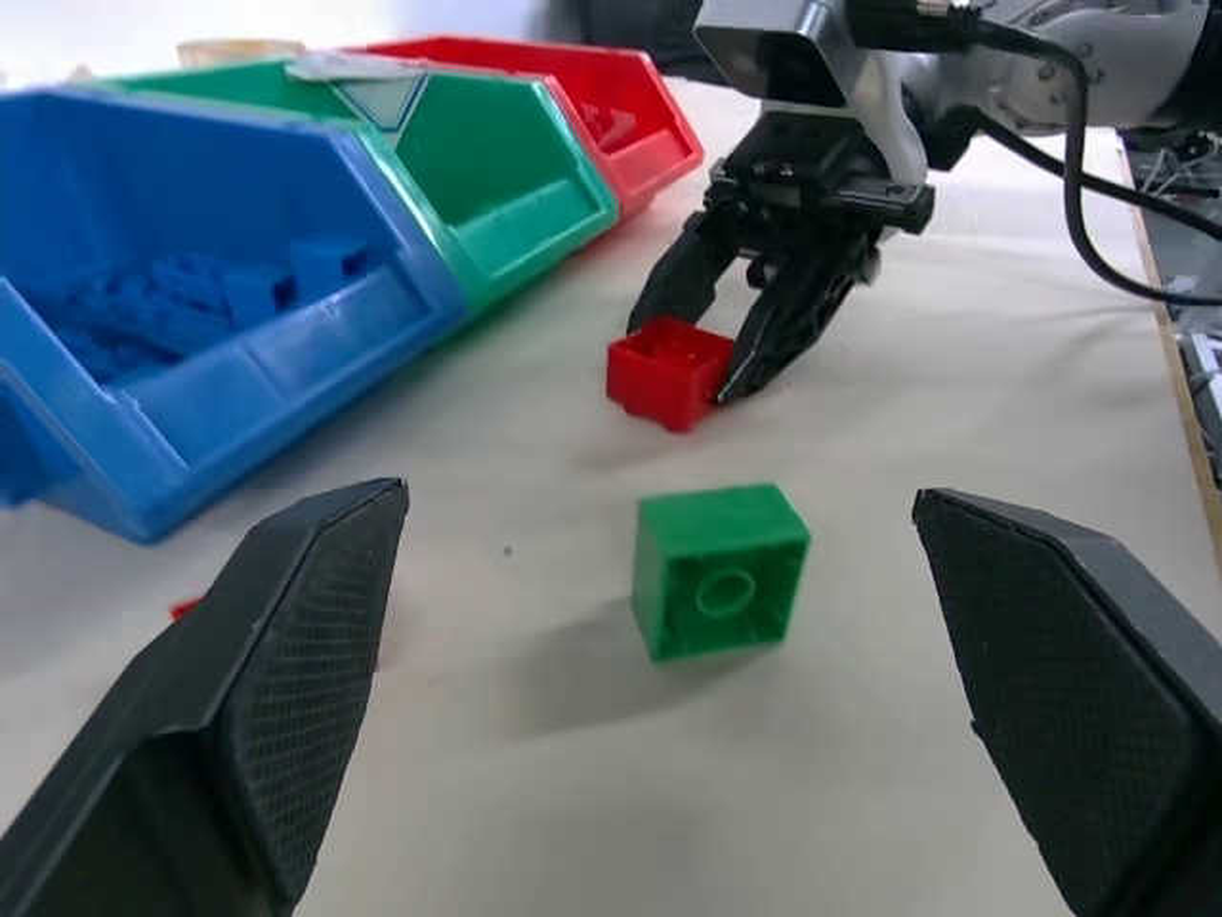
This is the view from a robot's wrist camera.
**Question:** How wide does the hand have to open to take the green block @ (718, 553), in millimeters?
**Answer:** 36 mm

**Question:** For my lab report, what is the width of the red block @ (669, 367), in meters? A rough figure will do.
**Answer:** 0.04 m

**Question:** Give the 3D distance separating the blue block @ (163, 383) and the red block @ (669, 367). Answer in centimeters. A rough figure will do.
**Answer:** 14 cm

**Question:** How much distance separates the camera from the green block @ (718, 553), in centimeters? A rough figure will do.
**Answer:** 15 cm

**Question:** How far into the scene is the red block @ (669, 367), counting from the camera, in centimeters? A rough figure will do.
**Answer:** 24 cm

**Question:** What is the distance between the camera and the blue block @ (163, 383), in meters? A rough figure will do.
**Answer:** 0.17 m

